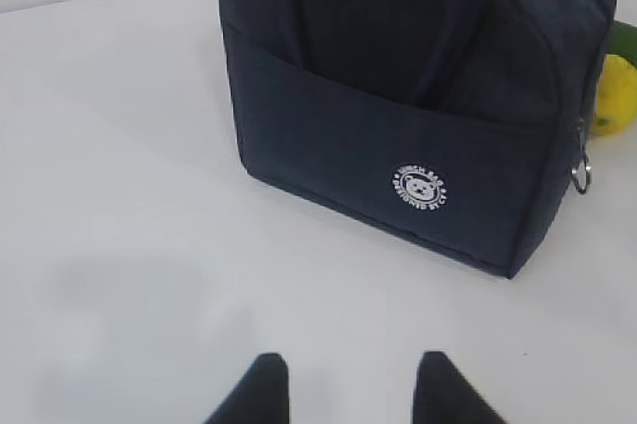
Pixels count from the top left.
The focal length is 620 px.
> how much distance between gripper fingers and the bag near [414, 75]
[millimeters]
236
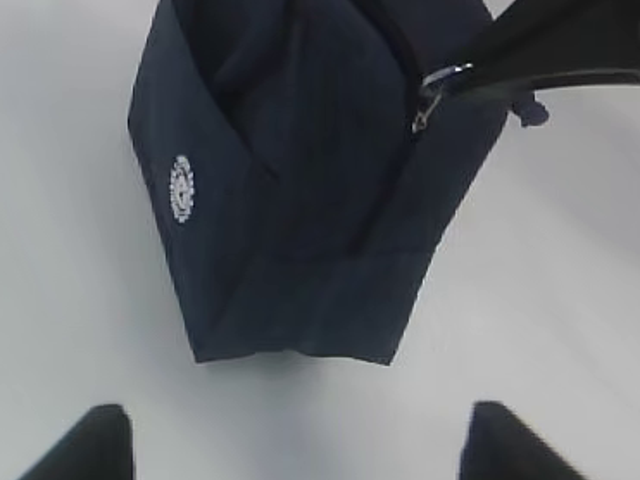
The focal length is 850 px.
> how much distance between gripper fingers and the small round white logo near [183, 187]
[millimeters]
313
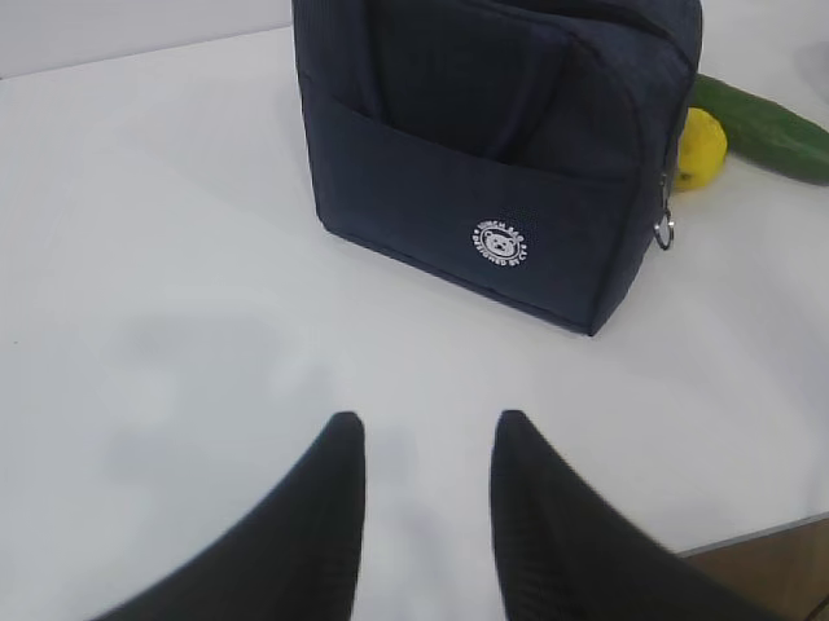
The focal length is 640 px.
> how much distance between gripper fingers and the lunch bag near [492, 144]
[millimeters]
239
